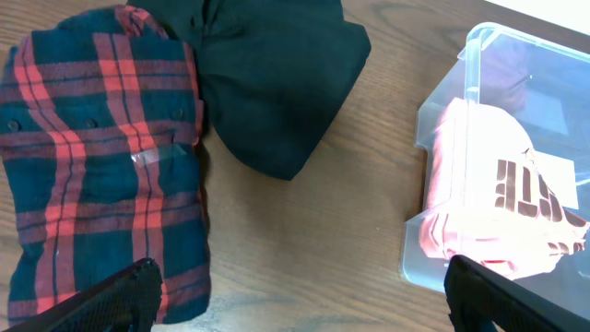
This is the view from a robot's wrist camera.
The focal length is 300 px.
I need to know whether the container seen at (529, 113) is less than 30 centimetres from the hand's fingertips. Return a boolean.

false

Tell the distance of the fingers tips to the plaid shirt seen at (101, 104). (in centimetres) Roughly is fine. Say it as you would aloud.

twenty-six centimetres

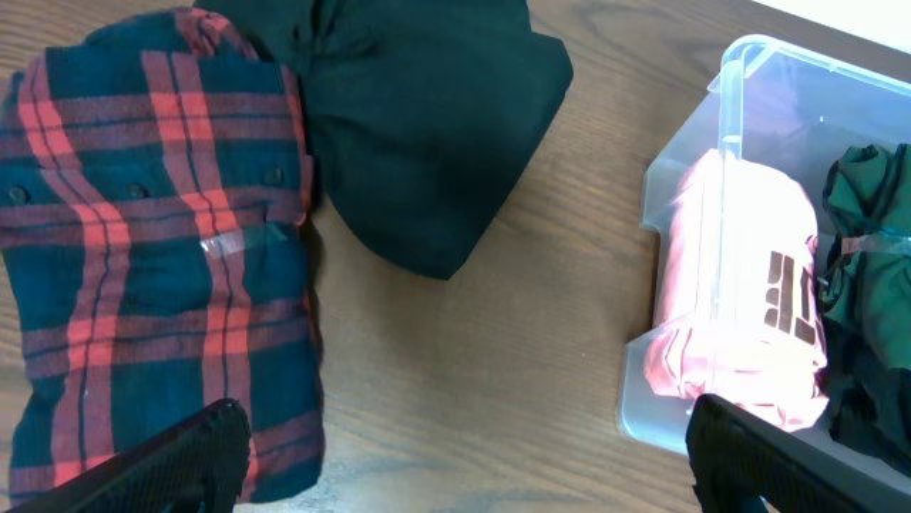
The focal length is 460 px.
I need to know whether the plaid shirt seen at (157, 161) is less than 60 centimetres from the hand's fingertips. Return a boolean.

true

Tell the distance of the fingers tips to the container seen at (794, 106). (in centimetres) Roughly is fine. Say it as you would aloud.

thirty-five centimetres

